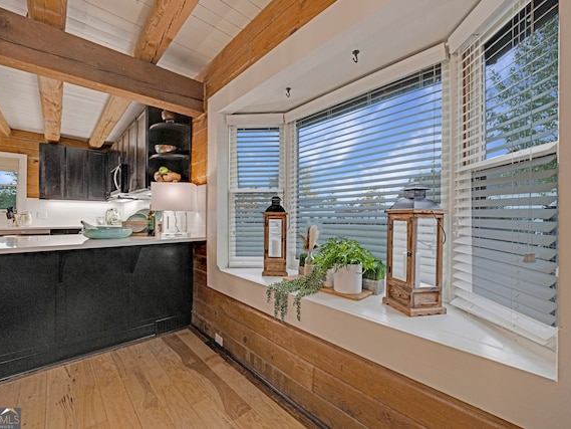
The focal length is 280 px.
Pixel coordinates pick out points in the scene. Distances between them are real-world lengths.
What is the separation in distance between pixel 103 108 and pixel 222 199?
93.0 inches

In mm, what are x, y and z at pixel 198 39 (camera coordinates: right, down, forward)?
(-701, -1400, 2221)

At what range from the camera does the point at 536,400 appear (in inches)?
33.4

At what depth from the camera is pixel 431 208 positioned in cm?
129

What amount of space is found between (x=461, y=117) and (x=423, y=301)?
94 cm

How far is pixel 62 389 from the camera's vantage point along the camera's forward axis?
5.85ft

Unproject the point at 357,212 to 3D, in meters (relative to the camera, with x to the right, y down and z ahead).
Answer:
(0.49, -0.01, 1.93)

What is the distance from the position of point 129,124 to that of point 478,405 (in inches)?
176

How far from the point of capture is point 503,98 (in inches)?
48.2

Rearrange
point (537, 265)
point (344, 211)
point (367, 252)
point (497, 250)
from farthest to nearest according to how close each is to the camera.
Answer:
point (344, 211) > point (367, 252) > point (497, 250) > point (537, 265)

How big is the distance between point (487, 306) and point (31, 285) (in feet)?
9.11

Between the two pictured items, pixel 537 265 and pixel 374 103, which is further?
pixel 374 103

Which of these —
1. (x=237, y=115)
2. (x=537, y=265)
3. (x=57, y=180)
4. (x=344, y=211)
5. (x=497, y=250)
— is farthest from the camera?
(x=57, y=180)

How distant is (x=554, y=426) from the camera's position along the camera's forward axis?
0.82 metres

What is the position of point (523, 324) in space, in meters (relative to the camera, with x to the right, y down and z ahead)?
(0.87, 0.40, 1.04)

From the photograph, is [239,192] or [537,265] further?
[239,192]

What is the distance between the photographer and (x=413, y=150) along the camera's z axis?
5.45 feet

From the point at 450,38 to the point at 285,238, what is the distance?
4.88 feet

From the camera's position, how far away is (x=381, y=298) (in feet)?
5.14

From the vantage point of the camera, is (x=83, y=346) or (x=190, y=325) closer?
(x=83, y=346)

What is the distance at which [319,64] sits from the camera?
5.62 feet

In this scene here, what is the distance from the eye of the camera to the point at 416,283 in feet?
4.24

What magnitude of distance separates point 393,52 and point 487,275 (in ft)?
4.17
